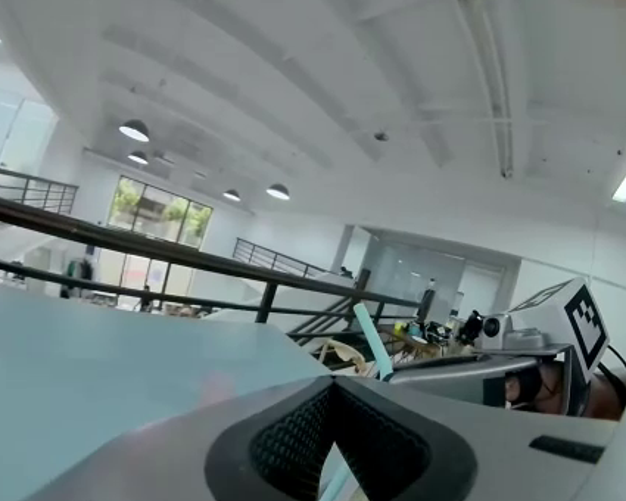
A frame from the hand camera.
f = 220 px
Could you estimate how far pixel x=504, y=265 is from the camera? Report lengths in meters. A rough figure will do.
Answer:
3.76
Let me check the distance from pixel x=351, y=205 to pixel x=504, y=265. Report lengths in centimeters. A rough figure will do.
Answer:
368
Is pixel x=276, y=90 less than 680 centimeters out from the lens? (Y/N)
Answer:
Y
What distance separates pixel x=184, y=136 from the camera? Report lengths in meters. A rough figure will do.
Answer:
5.20
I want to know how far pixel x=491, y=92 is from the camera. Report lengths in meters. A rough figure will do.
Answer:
1.80
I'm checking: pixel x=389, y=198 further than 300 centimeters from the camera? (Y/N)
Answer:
Y
